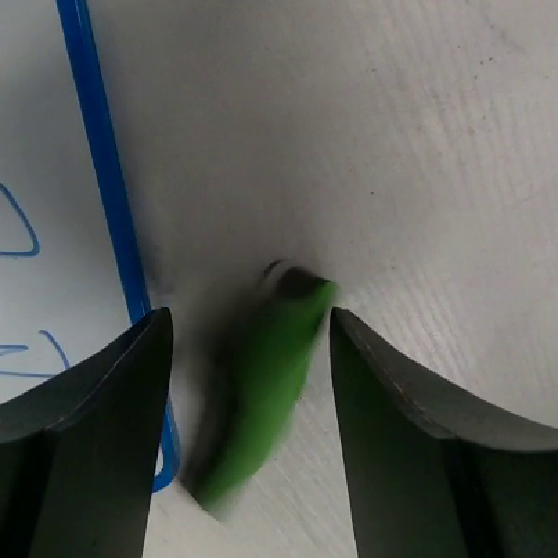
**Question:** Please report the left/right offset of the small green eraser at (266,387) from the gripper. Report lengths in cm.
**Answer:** Close to 0.7 centimeters right.

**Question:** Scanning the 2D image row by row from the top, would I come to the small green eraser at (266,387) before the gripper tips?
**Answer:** No.

